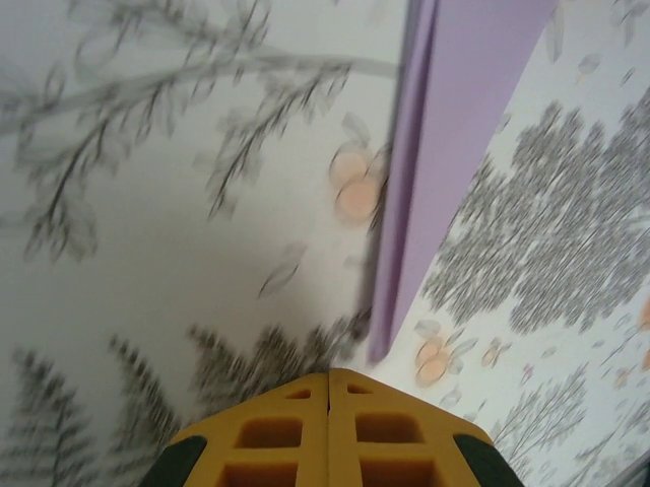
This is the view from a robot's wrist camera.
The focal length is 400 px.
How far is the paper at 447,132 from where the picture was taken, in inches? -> approx. 3.4 in
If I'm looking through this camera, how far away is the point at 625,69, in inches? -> approx. 4.3 in
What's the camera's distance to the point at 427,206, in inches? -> approx. 3.5 in
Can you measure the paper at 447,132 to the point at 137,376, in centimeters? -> approx. 7.8 cm
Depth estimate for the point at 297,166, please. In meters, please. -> approx. 0.072 m
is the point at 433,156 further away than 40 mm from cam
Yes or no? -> yes
